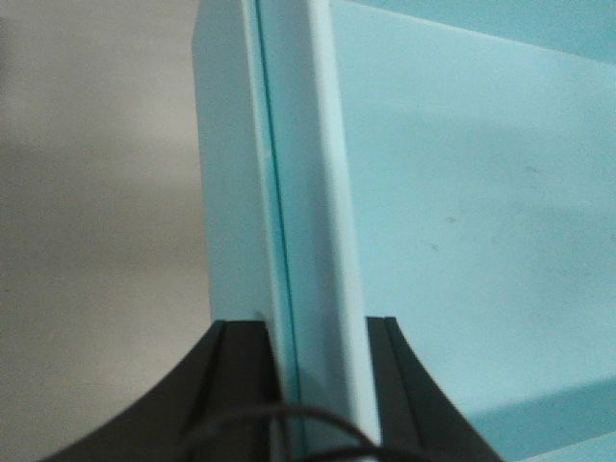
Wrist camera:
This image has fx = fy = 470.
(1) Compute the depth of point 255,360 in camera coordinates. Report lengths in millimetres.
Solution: 89
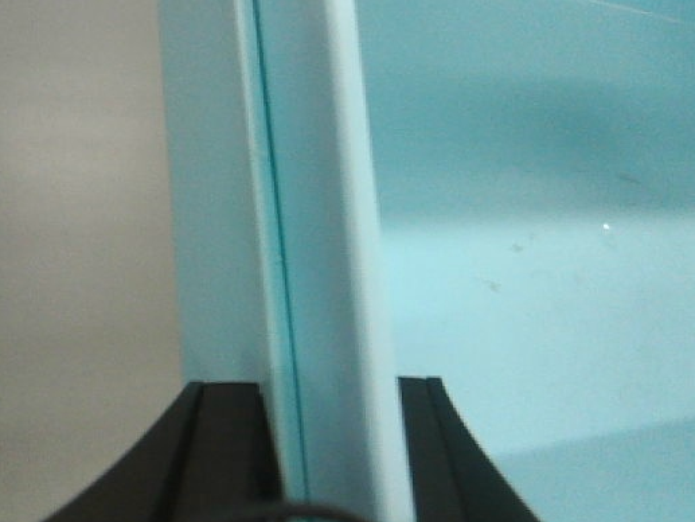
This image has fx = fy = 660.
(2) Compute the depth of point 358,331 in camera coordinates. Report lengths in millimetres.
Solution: 83
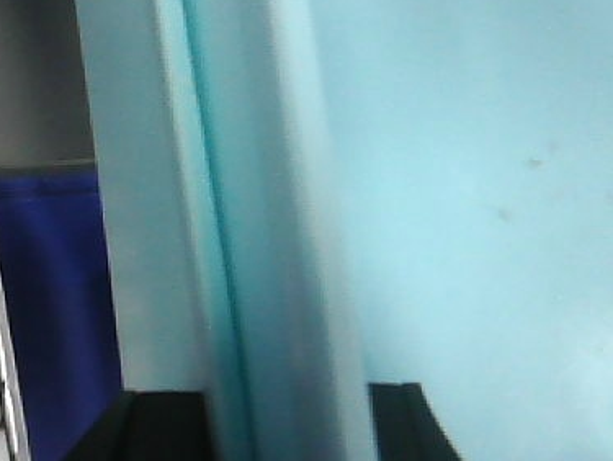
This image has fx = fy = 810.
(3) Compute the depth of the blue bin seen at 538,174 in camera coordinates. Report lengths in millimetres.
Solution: 199
